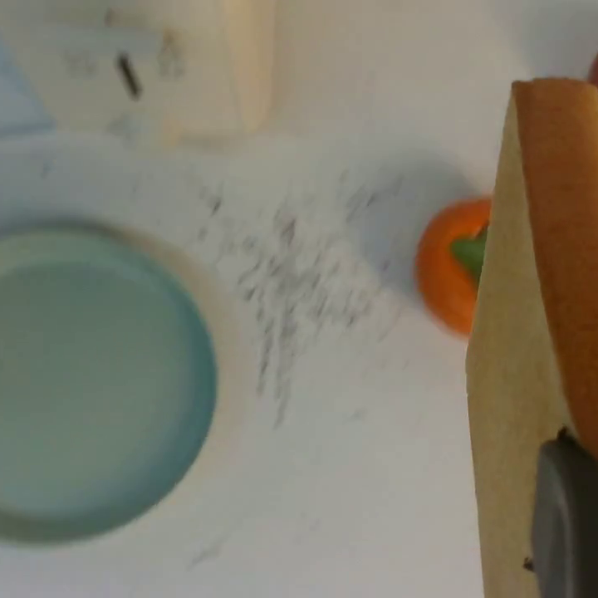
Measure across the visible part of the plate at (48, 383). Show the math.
Actual span ≈ 18.0 cm
Edge pixels: (23, 233), (73, 539)
Apparent span = √((73 − 23)² + (539 − 233)²) = 310 px
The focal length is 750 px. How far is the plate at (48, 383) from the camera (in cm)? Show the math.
Distance from the camera = focal length × actual span / apparent span = 750 × 18.0 / 310 = 43.5 cm
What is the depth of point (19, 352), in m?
0.438
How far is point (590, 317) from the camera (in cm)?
12.4
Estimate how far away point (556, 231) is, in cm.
13.6
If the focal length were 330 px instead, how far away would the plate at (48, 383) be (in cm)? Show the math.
Distance from the camera = focal length × actual span / apparent span = 330 × 18.0 / 310 = 19.2 cm
